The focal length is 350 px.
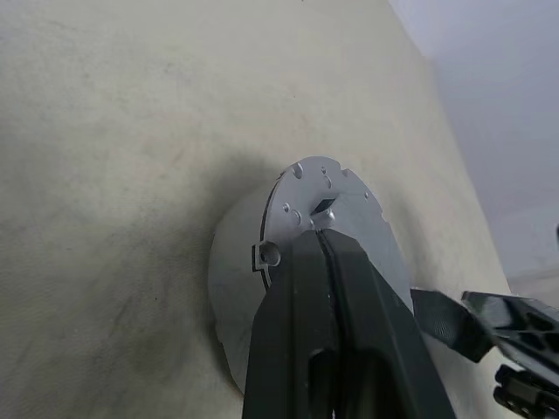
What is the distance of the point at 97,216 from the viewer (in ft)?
0.340

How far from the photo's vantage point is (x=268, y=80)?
0.210 m

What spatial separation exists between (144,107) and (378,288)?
11.1 centimetres

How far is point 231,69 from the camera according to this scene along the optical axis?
0.185 m

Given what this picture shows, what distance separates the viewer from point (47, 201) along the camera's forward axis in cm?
9.5

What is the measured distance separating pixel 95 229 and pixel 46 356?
0.036m

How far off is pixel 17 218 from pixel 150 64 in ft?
0.277

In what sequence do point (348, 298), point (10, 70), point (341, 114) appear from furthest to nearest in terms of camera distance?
1. point (341, 114)
2. point (10, 70)
3. point (348, 298)

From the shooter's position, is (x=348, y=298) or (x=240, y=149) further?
(x=240, y=149)

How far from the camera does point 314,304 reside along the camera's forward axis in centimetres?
6.5

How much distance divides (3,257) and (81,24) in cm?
8.9

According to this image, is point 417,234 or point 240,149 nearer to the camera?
point 240,149

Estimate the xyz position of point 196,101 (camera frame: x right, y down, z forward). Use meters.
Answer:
(-0.038, -0.049, 0.154)

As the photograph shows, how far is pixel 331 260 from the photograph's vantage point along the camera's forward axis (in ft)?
0.250

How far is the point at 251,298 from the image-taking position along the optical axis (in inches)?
3.87

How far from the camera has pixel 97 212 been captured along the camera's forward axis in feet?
0.341

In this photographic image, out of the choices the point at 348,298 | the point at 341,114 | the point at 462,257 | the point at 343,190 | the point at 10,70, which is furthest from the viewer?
the point at 462,257

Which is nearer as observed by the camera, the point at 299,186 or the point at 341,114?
the point at 299,186

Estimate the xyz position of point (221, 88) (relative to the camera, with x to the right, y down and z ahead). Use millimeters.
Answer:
(-30, -61, 172)

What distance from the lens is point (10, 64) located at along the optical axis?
3.94 inches

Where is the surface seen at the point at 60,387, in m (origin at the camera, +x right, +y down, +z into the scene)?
(-0.054, 0.043, 0.083)

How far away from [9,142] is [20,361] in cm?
5.7
